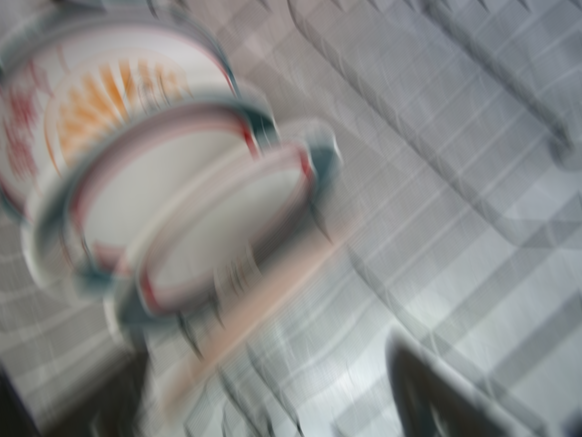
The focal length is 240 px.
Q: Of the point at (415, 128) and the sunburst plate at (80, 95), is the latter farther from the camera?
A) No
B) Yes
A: A) No
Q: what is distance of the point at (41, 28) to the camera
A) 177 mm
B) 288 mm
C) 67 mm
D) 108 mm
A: D) 108 mm
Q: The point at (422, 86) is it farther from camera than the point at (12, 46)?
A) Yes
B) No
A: A) Yes
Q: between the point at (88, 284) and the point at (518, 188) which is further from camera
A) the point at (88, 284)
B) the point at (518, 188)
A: B) the point at (518, 188)
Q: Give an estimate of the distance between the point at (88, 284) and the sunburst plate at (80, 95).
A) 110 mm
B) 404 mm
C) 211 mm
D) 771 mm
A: A) 110 mm
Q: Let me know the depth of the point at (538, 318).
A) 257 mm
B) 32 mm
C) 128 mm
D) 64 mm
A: A) 257 mm
